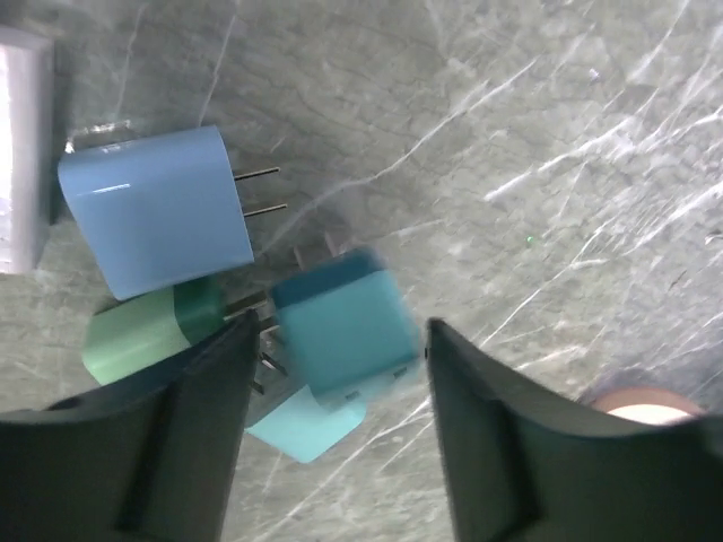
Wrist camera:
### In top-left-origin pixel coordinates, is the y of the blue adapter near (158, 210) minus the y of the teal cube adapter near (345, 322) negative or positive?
Negative

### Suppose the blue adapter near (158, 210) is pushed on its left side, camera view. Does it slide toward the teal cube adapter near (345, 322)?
Yes

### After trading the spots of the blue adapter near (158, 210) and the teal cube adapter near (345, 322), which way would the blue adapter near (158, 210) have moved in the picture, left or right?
Right

